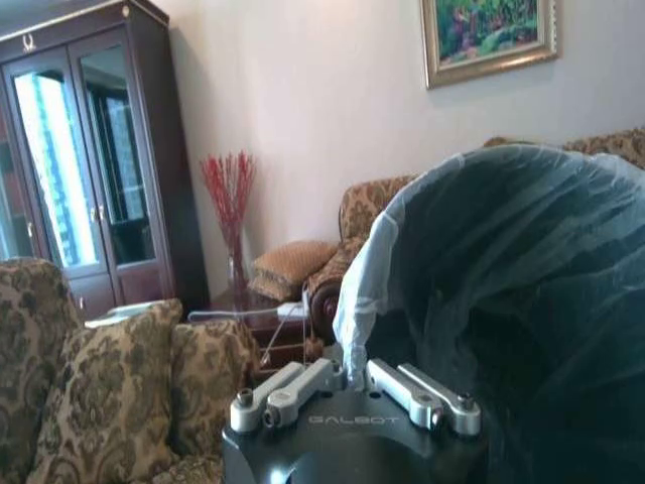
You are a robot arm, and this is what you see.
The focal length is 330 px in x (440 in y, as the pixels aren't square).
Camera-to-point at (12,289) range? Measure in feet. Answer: 3.5
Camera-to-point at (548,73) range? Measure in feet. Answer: 6.7
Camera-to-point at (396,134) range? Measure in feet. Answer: 7.3
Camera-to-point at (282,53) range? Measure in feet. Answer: 7.5
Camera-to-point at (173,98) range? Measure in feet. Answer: 7.7
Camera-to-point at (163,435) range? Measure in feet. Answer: 3.1
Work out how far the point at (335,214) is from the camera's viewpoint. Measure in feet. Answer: 7.7
